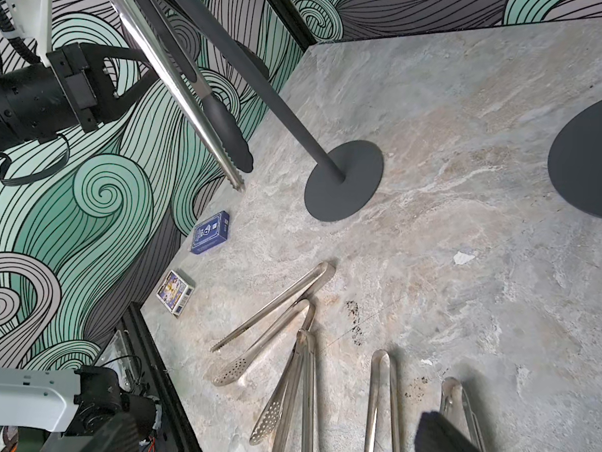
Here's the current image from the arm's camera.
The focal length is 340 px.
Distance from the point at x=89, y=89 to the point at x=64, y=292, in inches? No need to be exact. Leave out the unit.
22

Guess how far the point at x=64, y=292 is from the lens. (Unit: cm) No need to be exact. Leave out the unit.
68

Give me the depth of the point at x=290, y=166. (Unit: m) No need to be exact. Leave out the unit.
0.66

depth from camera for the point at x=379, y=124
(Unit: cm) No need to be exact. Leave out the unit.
57

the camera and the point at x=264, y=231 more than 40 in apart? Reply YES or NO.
NO.

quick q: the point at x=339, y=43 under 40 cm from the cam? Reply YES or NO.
NO.

